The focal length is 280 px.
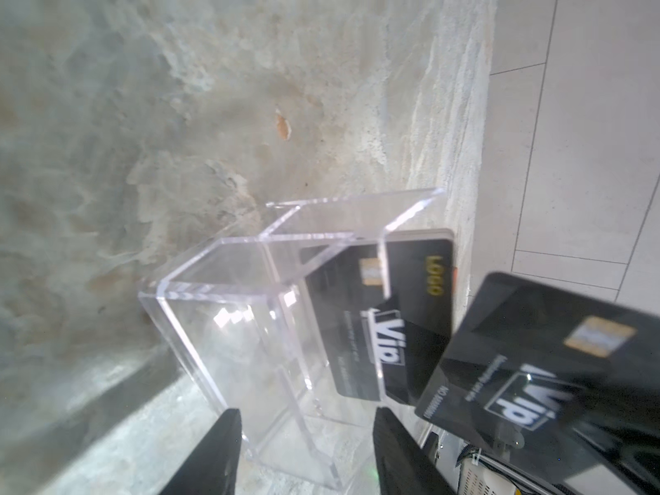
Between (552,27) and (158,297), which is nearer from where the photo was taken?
(158,297)

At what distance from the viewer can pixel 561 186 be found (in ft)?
1.484

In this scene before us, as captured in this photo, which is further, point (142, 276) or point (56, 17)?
point (142, 276)

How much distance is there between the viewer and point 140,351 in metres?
0.083

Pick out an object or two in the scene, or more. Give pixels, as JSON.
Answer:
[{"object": "black card", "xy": [568, 368]}, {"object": "clear box", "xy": [234, 317]}]

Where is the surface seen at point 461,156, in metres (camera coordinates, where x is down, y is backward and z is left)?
(-0.097, -0.337, -0.150)

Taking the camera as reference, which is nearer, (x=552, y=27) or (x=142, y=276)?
(x=142, y=276)

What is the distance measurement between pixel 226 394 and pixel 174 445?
0.024 metres

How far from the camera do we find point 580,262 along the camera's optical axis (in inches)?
18.49

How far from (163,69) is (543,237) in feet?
1.872

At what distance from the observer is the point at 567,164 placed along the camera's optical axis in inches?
17.35

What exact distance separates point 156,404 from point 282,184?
0.092 meters

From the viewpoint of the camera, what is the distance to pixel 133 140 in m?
0.075

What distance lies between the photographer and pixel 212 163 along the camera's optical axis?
0.095 metres

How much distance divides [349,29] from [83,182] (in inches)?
5.27

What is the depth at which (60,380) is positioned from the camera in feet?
0.223

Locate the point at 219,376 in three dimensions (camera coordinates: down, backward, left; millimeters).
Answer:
(50, -109, 46)

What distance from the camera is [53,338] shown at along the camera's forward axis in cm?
6.6
